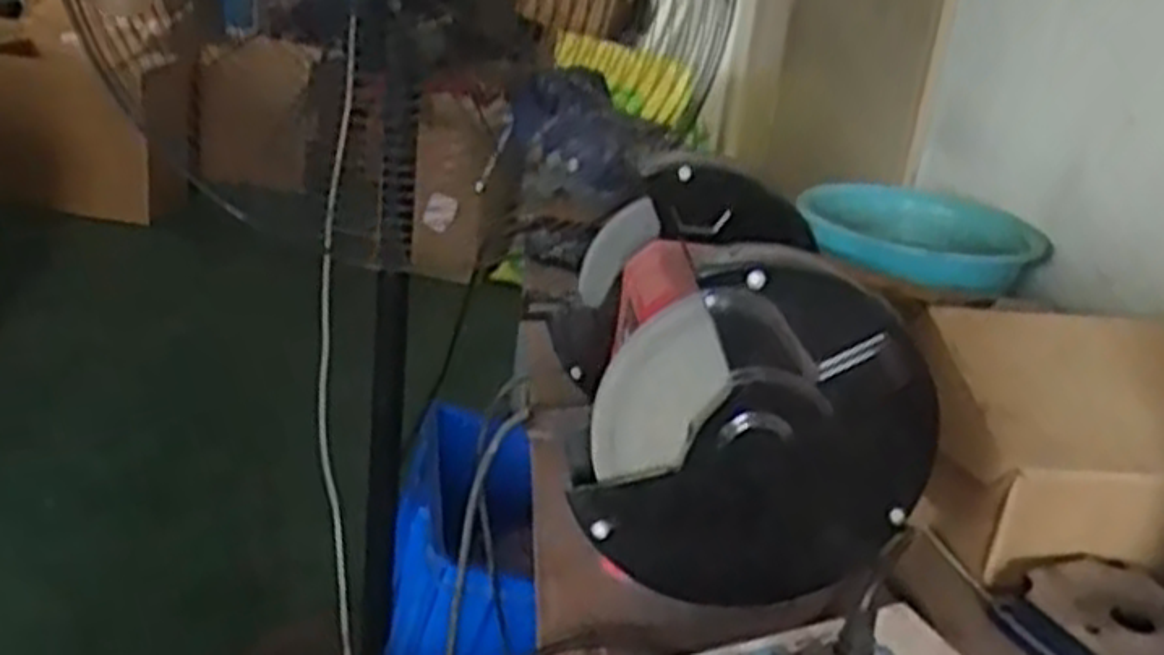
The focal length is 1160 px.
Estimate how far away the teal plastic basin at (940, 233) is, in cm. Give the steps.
Opposite edges: (796, 202), (1049, 254)
Physical span ~ 33.5 cm
Span in pixels = sqrt((1049 - 796)**2 + (254 - 202)**2) = 258 px
Depth = focal length * physical span / span in pixels = 1160 * 33.5 / 258 = 150.6 cm
